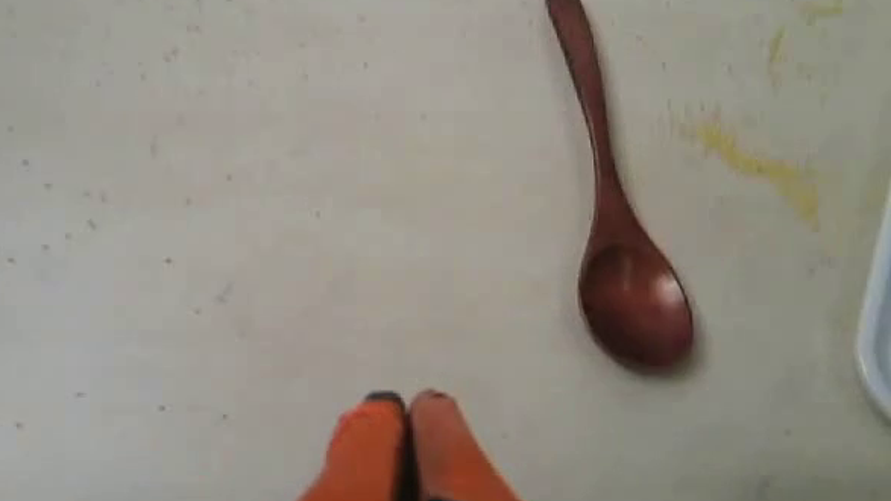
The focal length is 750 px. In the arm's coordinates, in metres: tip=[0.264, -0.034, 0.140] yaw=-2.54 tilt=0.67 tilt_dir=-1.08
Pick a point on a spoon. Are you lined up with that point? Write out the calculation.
Spoon: at (633, 296)
Spot straight below the gripper: (370, 465)
Offset right in the picture ~ 0.095 m
Offset up in the picture ~ 0.060 m
Picture right, in the arm's axes = (cos(yaw), sin(yaw)) = (cos(-2.54), sin(-2.54)) = (-0.824, -0.566)
Picture up, in the arm's axes = (-sin(yaw), cos(yaw)) = (0.566, -0.824)
Move = offset right * picture right + offset up * picture up = 0.095 * (-0.824, -0.566) + 0.060 * (0.566, -0.824) = (-0.044, -0.103) m
Goal = tip + move = (0.264, -0.034) + (-0.044, -0.103) = (0.220, -0.137) m
Length of the move = sqrt((-0.044)**2 + (-0.103)**2) = 0.112 m
Lined up (within 0.02 m)? 0.112 >= 0.02, so no
